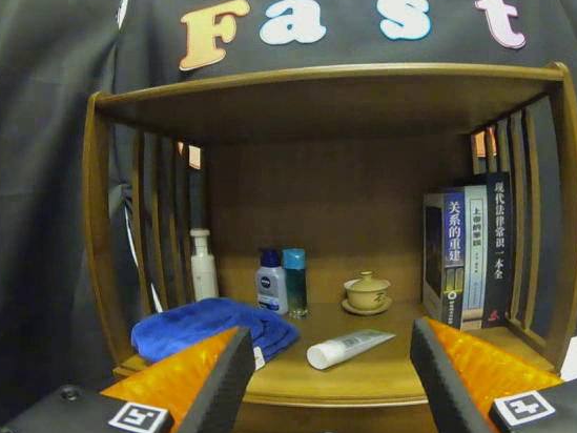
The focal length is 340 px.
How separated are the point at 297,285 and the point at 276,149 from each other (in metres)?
0.323

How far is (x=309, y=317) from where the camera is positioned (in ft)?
2.055

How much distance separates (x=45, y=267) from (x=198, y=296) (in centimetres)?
63.2

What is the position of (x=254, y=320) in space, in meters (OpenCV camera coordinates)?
(-0.047, 0.156, 0.434)

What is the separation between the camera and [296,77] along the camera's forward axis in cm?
32.5

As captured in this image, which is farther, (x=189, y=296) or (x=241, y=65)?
(x=241, y=65)

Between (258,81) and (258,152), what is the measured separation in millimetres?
391

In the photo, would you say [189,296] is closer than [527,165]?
No

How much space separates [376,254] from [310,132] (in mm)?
310

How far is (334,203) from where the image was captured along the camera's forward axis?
2.287 ft

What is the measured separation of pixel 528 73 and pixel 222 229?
65.6 centimetres

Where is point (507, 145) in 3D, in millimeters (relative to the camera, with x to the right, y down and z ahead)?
(357, -130, 473)

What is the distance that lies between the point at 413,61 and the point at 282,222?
93.6 cm

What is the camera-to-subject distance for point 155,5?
1.296 m

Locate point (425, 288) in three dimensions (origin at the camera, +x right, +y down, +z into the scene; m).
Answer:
(0.262, 0.166, 0.624)

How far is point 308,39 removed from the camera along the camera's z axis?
119.4 cm

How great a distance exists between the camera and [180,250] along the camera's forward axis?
1.995ft

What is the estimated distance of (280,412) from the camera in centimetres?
34.6

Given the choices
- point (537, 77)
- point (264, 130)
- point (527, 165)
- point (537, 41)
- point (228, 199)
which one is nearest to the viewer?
point (537, 77)

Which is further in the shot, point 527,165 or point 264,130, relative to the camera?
point 264,130

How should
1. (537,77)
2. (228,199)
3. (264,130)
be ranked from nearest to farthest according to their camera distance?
(537,77), (264,130), (228,199)

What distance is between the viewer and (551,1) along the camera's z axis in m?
0.948

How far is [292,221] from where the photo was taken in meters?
0.716
